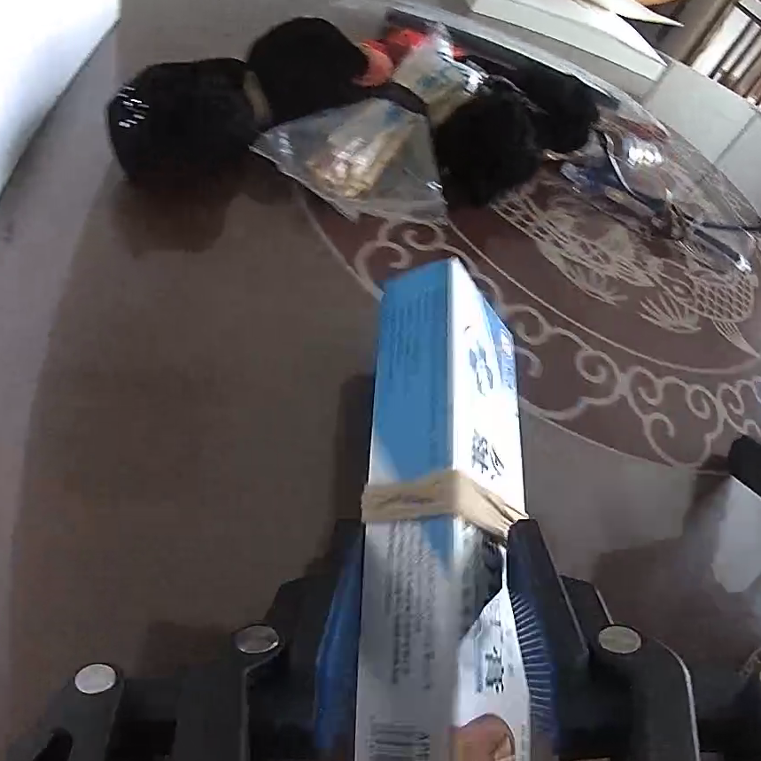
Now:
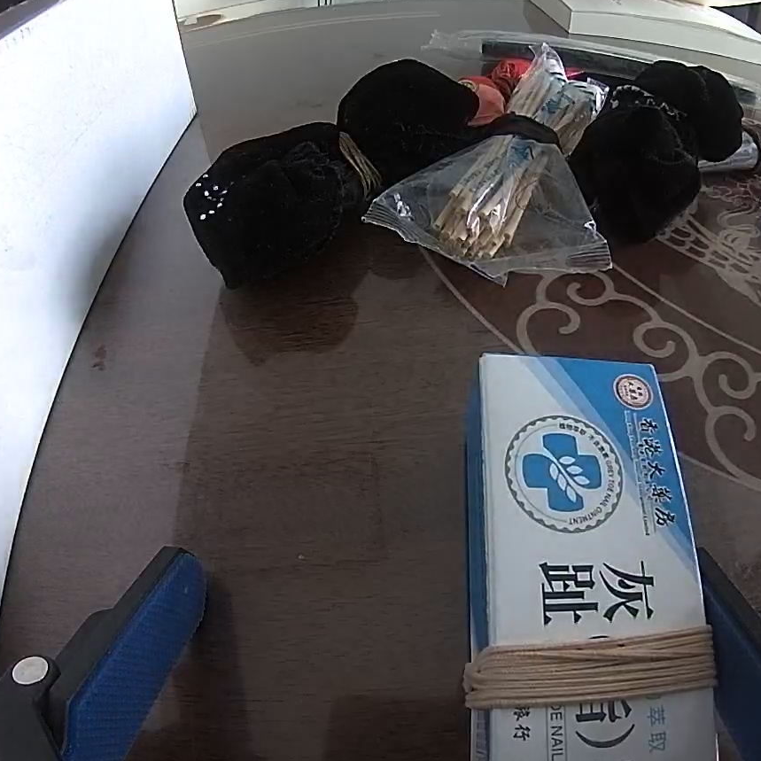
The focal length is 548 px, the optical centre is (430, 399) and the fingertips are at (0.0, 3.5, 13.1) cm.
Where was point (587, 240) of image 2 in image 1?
[431, 198]
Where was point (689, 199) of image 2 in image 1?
[526, 180]
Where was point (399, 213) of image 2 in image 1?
[281, 148]
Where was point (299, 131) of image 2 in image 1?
[214, 62]
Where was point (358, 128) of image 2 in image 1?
[262, 70]
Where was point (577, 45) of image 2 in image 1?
[471, 28]
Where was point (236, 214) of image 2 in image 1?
[149, 126]
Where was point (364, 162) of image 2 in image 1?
[261, 100]
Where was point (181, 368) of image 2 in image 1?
[75, 252]
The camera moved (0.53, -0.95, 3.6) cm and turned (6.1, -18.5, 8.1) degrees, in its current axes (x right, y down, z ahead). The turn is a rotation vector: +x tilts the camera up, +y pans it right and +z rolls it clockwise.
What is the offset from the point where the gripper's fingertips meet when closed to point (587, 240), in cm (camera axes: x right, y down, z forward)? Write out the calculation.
Match in image 1: (431, 198)
Lens distortion: small
Without the rotation = (431, 198) rotated by (-6.1, 18.5, -8.1) degrees = (585, 244)
Shift in y = 244 - 240 = 4 px, too small to triangulate
Estimated depth: about 15.4 cm
Right of the camera: about 4.7 cm
Down from the camera: about -4.7 cm
From the fingertips = (right, down, depth) - fingertips = (4.7, -4.7, 15.4) - (0.0, 3.5, 13.1) = (4.7, -8.2, 2.3) cm
Would the fingertips close on that exact spot? no
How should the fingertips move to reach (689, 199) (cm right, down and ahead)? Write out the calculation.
Match in image 1: (526, 180)
Lens distortion: too large to triangulate
Estimated depth: about 16.3 cm
Right of the camera: about 8.8 cm
Down from the camera: about -6.8 cm
From the fingertips = (right, down, depth) - fingertips = (8.8, -6.8, 16.3) - (0.0, 3.5, 13.1) = (8.8, -10.3, 3.2) cm
Would the fingertips close on that exact spot? no
